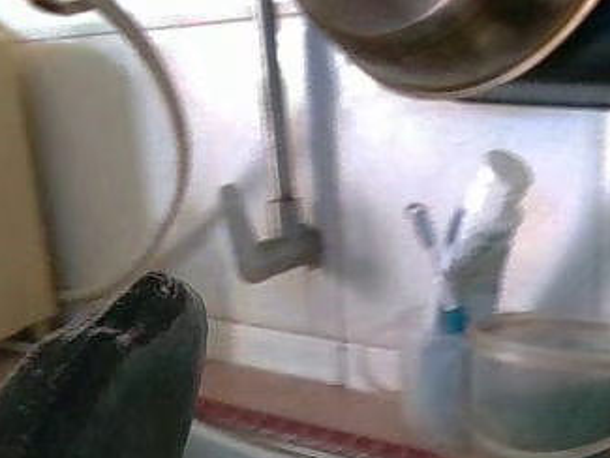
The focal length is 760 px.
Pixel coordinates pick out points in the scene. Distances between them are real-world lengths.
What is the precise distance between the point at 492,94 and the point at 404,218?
0.347 feet

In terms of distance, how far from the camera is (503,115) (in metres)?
0.452

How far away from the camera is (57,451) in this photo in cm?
6.3

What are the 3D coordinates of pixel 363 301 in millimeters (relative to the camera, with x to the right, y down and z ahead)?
(43, 52, 537)

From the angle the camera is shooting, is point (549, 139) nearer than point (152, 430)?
No

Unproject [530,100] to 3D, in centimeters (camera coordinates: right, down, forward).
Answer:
(13.2, -7.5, 43.3)

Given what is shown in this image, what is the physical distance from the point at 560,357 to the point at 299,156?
0.851ft

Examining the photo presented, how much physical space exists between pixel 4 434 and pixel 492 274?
1.244ft

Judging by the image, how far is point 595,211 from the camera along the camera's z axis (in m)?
0.426

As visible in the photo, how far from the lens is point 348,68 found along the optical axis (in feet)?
1.682

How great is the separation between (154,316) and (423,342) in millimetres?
365

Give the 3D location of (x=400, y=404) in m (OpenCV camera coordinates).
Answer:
(0.067, 0.123, 0.516)

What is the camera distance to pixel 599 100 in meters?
0.404

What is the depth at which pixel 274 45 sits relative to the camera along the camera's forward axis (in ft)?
1.696

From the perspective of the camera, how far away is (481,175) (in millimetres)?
385

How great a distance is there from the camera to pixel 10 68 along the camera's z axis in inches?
26.64

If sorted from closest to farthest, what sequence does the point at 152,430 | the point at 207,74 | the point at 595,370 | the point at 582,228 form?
1. the point at 152,430
2. the point at 595,370
3. the point at 582,228
4. the point at 207,74

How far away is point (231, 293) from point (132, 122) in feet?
0.540

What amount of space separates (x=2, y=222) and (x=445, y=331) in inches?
16.28

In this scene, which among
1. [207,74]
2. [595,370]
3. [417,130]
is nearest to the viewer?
[595,370]

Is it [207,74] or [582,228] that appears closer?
[582,228]

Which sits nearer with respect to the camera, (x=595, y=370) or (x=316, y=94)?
(x=595, y=370)

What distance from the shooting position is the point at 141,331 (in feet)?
0.268
